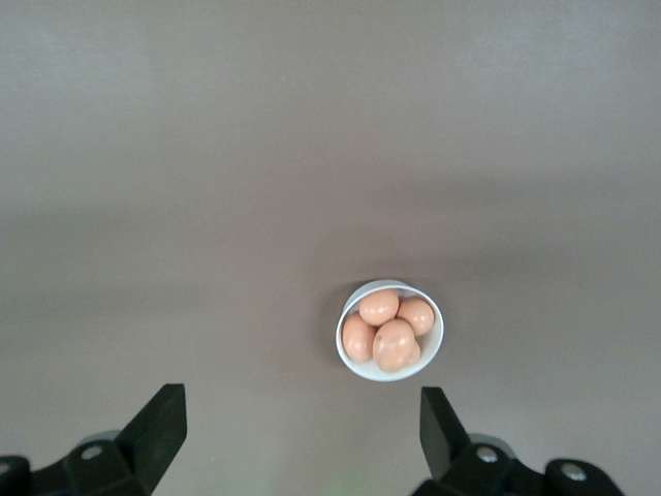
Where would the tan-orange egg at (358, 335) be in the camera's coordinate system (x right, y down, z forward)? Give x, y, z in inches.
[1.1, 3.7, 17.1]

